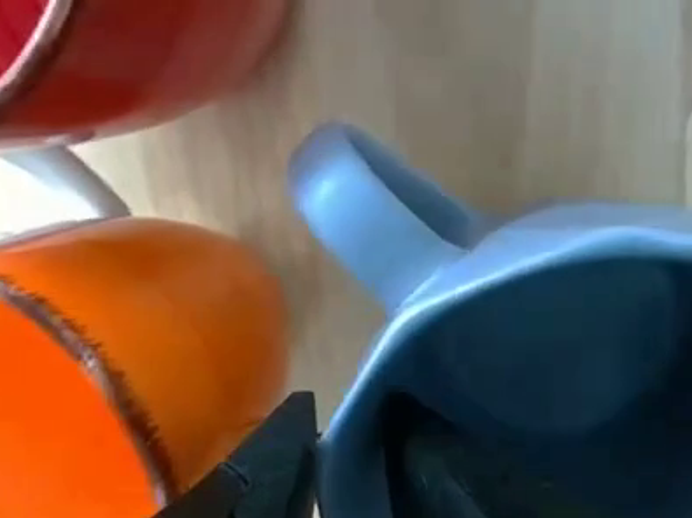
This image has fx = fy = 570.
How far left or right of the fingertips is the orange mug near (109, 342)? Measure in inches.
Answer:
Left by 1.6 inches.
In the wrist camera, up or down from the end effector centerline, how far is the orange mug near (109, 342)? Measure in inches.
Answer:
Up by 0.9 inches.
